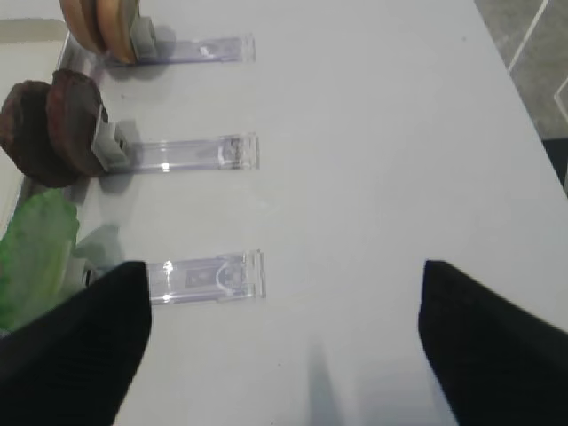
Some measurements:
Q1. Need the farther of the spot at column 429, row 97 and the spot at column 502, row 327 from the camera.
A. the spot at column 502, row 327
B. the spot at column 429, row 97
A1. B

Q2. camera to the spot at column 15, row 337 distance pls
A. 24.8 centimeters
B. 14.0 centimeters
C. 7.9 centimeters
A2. C

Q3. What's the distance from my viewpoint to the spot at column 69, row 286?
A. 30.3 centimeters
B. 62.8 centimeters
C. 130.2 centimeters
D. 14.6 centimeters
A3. A

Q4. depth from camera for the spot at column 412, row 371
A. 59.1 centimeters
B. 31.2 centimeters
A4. B

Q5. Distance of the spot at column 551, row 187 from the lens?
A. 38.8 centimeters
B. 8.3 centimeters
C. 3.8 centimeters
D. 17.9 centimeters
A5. A

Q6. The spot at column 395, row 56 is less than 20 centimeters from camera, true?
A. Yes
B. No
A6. B

